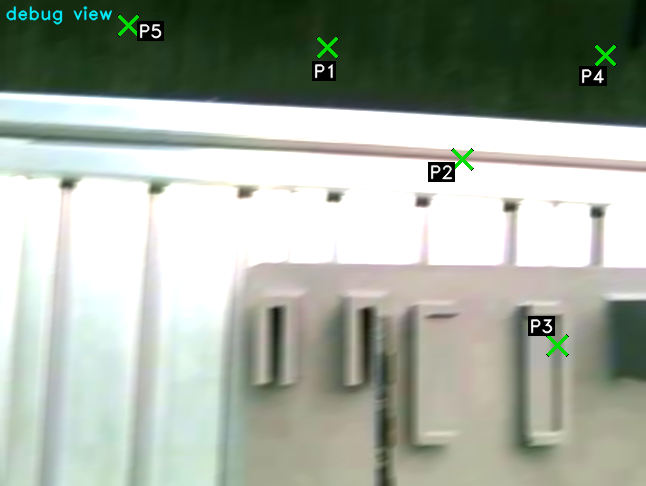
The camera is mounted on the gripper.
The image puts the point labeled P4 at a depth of 110.7 cm.
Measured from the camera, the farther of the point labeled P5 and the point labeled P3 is the point labeled P5.
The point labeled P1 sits 110.6 cm from the camera.
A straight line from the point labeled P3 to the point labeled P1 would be 93.8 cm long.
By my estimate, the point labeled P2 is 28.0 cm from the camera.
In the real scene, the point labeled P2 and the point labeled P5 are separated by 98.5 cm, point to point.
